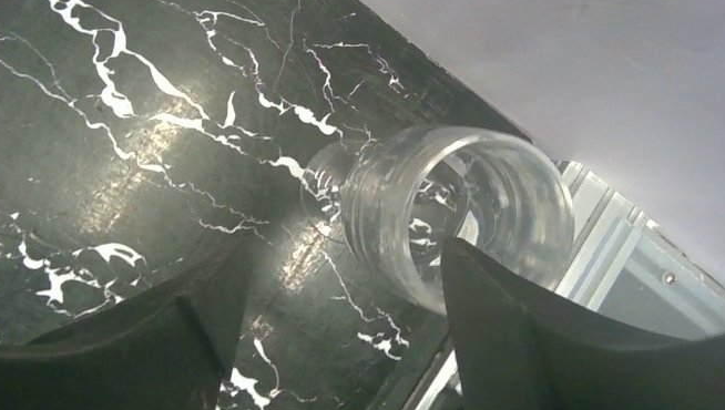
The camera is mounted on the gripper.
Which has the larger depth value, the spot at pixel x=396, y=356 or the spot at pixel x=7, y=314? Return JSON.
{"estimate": "spot at pixel x=396, y=356"}
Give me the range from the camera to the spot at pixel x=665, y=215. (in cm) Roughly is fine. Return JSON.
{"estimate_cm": 36}
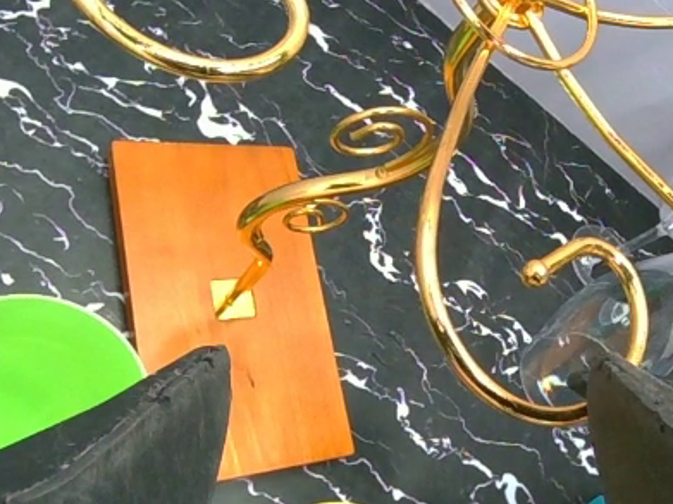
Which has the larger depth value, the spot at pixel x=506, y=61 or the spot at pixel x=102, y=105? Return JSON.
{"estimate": "spot at pixel x=506, y=61"}
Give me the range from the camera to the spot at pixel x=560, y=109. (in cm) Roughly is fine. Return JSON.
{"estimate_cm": 67}
